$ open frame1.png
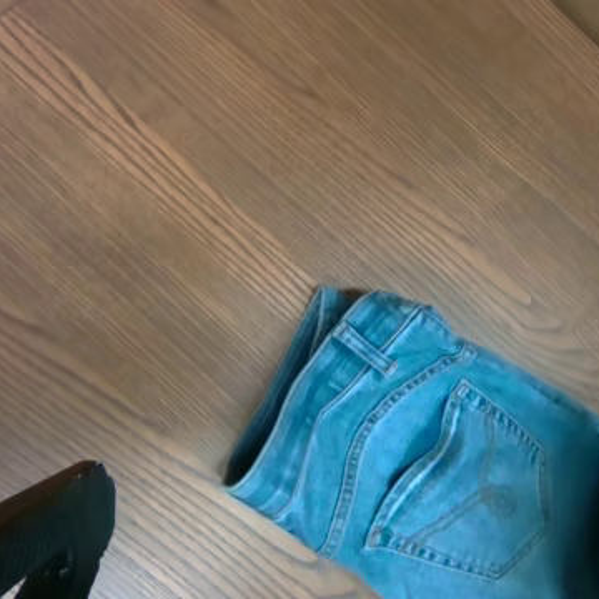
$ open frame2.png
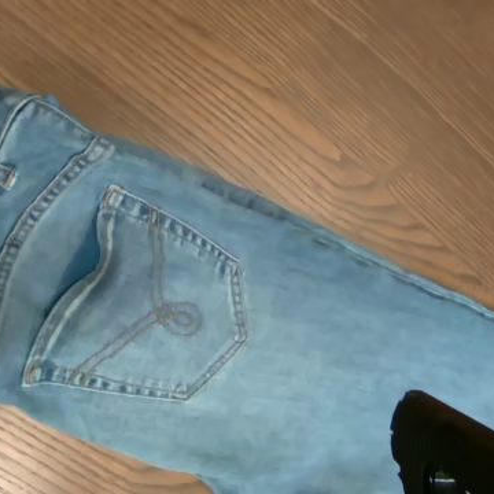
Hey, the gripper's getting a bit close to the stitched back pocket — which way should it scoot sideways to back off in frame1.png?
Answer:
left
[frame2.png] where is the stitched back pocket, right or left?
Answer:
left
